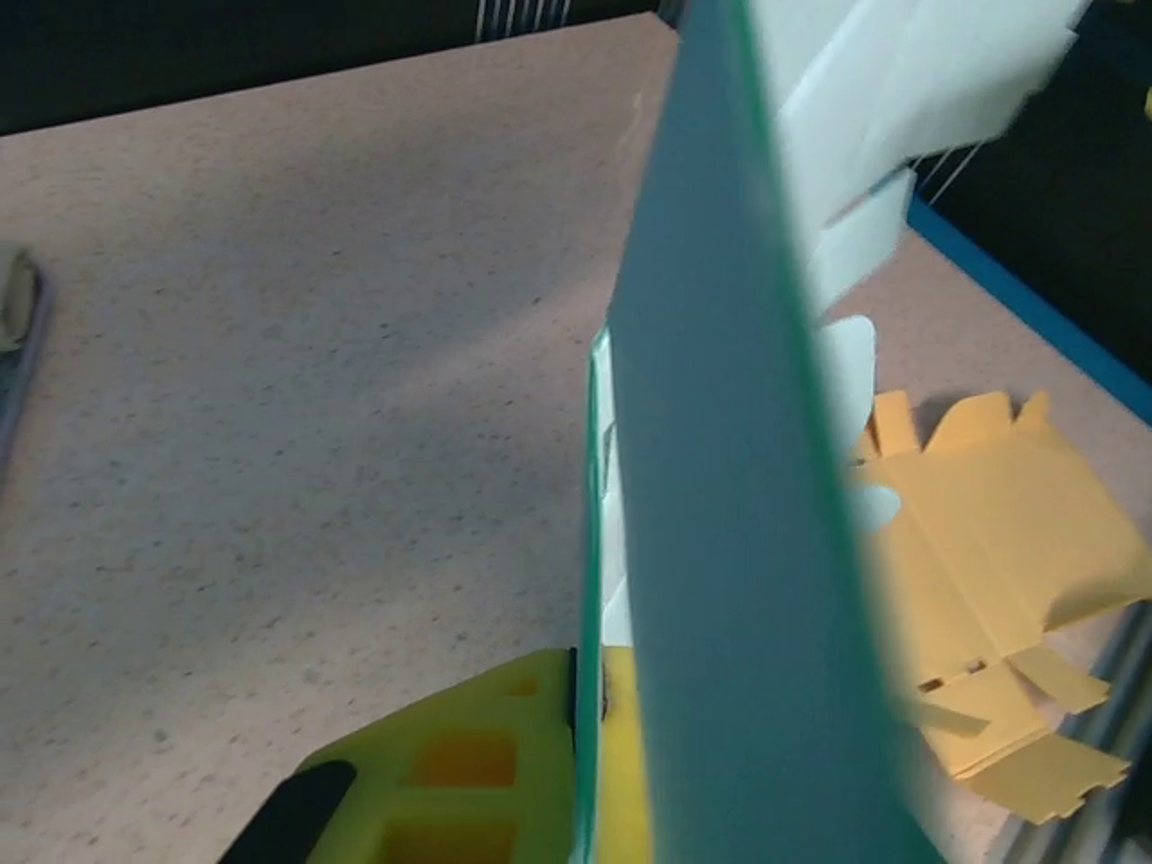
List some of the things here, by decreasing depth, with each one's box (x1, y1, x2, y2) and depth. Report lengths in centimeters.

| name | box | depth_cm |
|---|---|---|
| yellow flattened cardboard box | [855, 392, 1152, 823] | 47.8 |
| gray tray | [0, 275, 54, 481] | 36.2 |

